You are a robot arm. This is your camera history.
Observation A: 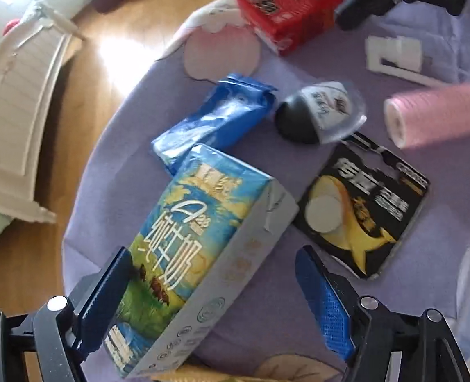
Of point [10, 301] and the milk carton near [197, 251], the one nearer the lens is the milk carton near [197, 251].
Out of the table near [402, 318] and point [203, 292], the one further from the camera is point [203, 292].
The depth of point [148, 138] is 0.172 m.
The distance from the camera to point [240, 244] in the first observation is 0.106 m.
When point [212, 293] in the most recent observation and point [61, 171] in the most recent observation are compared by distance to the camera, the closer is point [212, 293] in the most recent observation.
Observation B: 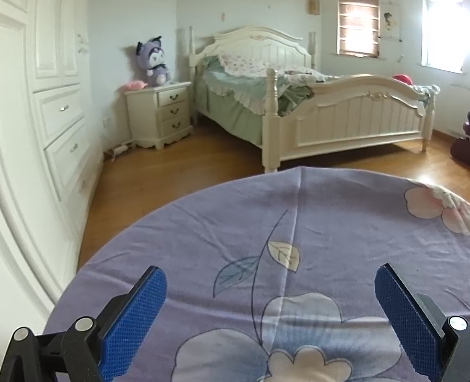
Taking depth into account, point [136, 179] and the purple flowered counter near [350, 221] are 1.795 m apart.
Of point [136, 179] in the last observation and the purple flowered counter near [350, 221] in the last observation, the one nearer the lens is the purple flowered counter near [350, 221] in the last observation.
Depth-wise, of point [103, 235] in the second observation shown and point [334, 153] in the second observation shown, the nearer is point [103, 235] in the second observation shown.
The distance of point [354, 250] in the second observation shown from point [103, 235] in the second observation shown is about 1.314 m.
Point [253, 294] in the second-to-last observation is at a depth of 0.130 m.
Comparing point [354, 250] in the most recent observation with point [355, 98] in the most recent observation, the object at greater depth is point [355, 98] in the most recent observation.
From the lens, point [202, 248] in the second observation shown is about 0.266 m away.
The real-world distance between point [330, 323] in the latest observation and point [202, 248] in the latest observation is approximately 0.147 m.
